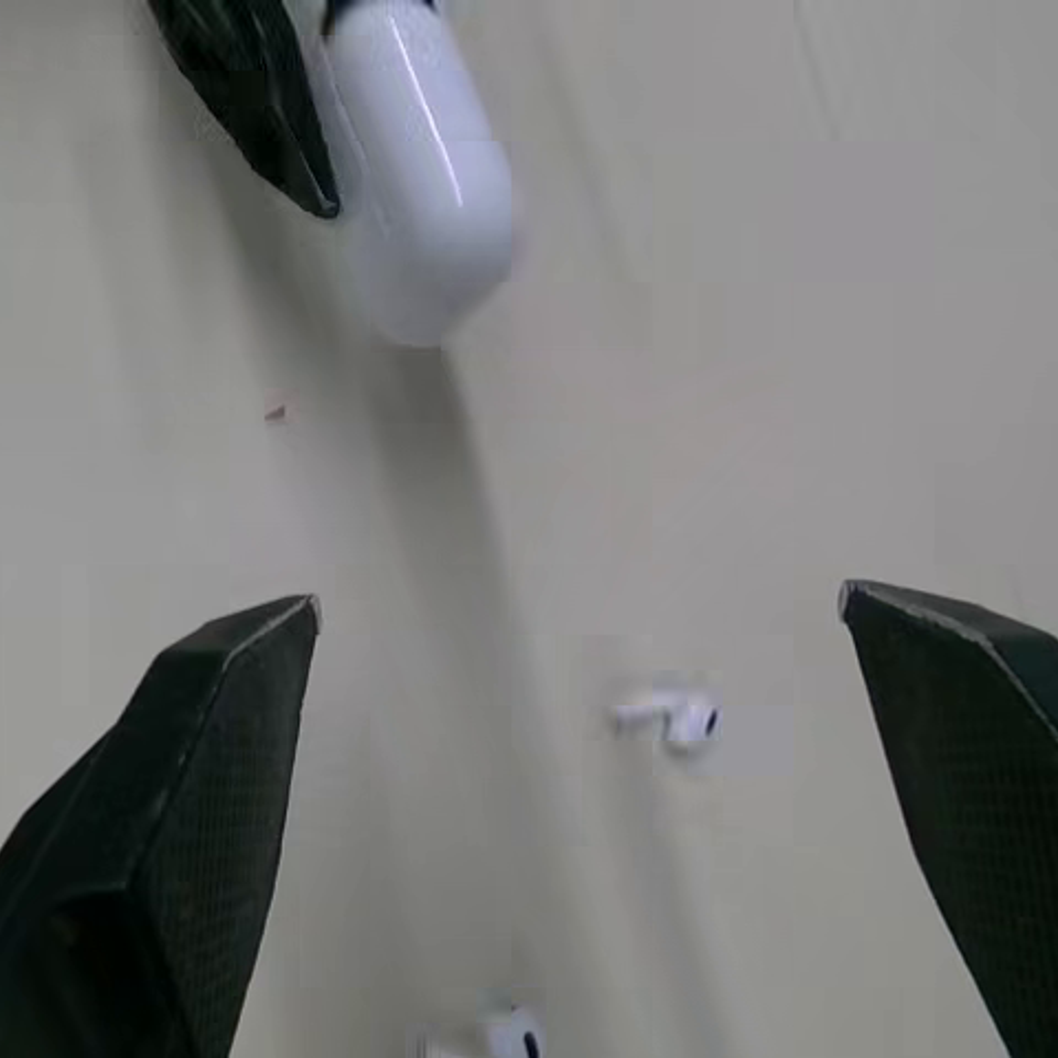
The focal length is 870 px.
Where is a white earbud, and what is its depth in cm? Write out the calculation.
Pixel: (684, 706)
Opposite edges: (631, 697), (717, 731)
Size in pixels = √((717 - 631)² + (731 - 697)²) = 92 px
Actual size ≈ 2.7 cm
Distance from the camera = focal length × actual size / size in pixels = 870 × 2.7 / 92 = 25.5 cm
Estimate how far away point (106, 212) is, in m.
0.235
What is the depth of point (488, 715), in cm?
23.1
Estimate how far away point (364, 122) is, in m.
0.151
